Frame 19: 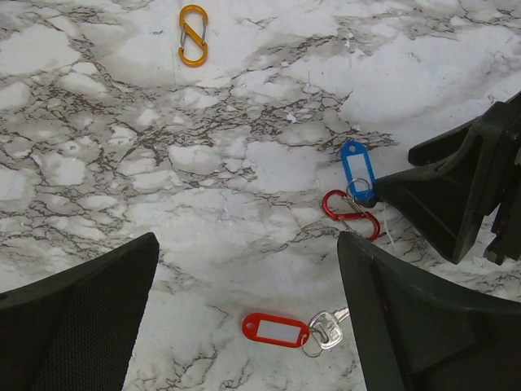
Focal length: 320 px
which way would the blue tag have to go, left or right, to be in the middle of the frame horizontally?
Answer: left
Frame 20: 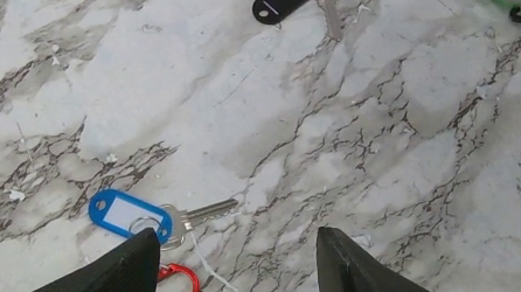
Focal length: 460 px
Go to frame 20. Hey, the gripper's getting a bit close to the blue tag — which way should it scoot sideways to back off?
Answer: right
